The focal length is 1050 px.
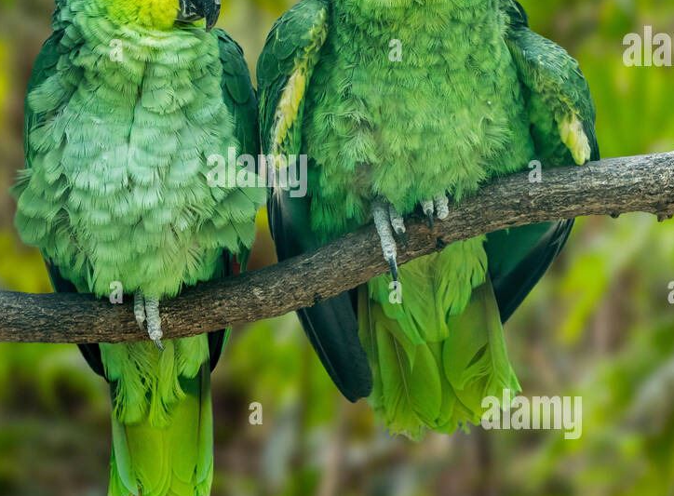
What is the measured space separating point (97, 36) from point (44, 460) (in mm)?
2838

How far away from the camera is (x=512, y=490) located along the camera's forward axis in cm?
491

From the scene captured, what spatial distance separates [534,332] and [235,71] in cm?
289

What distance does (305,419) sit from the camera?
4319mm

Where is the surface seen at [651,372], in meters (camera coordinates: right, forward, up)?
(1.24, 4.29, -0.49)

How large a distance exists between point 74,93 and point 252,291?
656 millimetres

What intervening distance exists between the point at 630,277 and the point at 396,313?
2.54m

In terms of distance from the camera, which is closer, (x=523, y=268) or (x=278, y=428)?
(x=523, y=268)

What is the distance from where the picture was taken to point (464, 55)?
8.33ft

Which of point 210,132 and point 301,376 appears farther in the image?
point 301,376

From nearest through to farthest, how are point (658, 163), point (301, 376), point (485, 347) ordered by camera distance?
point (658, 163) → point (485, 347) → point (301, 376)

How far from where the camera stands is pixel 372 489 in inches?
190

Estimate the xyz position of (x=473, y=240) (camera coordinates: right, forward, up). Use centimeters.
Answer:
(36, 278, 2)

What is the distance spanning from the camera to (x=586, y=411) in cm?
439

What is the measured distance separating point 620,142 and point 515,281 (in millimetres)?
1187

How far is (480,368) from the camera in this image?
2842 millimetres

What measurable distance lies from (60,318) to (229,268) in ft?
1.52

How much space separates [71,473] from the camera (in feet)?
16.3

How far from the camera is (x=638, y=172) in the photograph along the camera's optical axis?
2.37 meters

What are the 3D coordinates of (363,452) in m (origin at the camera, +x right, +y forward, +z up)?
(0.12, 4.77, -0.92)

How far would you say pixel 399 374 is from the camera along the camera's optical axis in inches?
112

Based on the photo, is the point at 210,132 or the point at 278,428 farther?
the point at 278,428

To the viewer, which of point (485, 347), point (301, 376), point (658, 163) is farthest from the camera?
point (301, 376)
